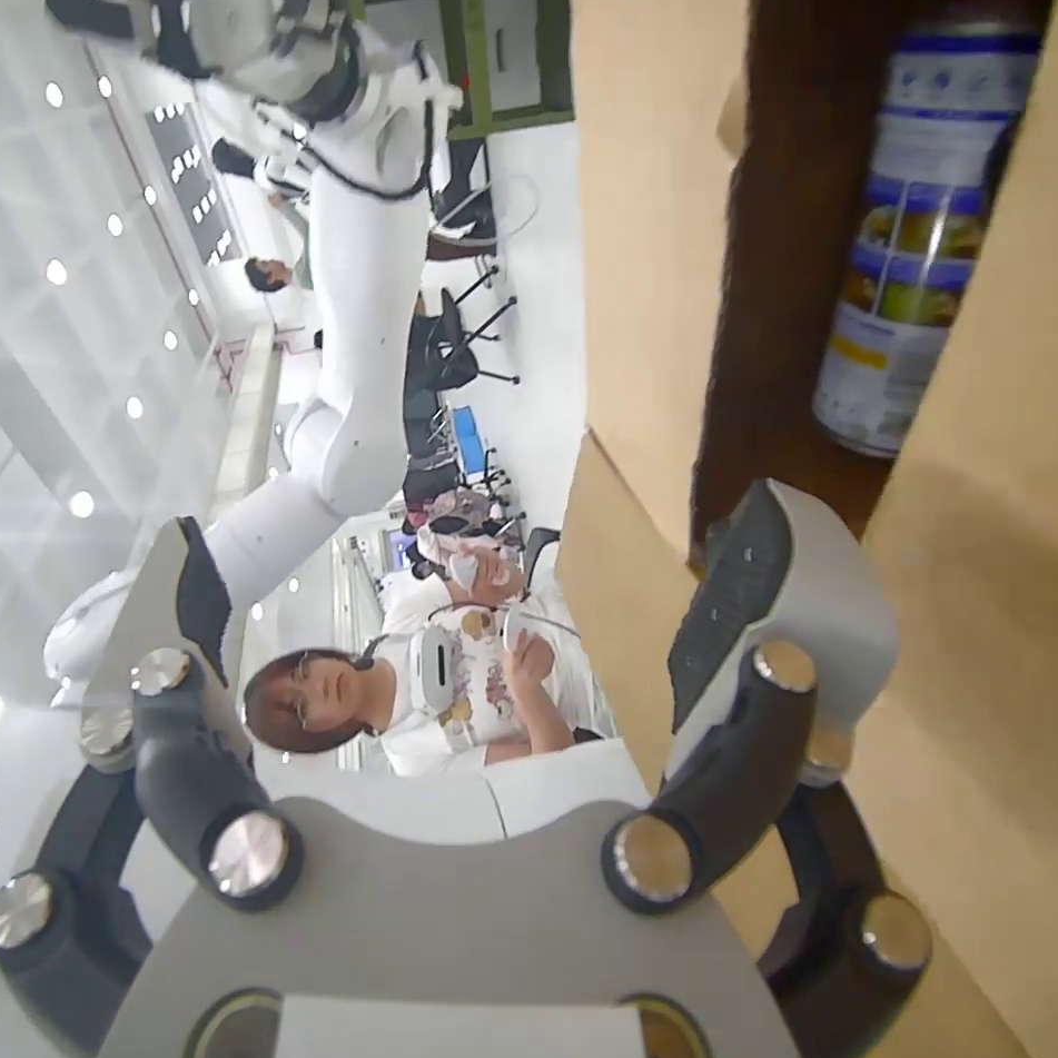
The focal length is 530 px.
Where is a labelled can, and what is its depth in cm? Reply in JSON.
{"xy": [959, 81], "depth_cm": 13.1}
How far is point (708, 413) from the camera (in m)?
0.180
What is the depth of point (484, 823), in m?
0.365
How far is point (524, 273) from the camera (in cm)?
282.5
